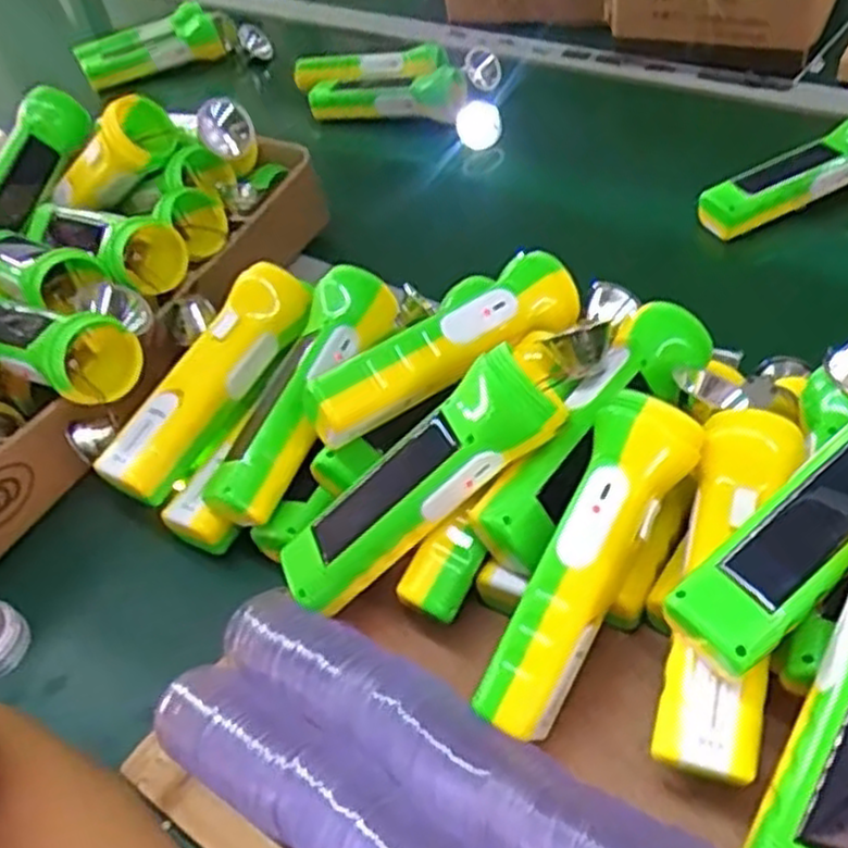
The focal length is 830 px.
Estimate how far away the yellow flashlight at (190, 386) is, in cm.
50.6
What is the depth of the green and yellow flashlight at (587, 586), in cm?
38.2
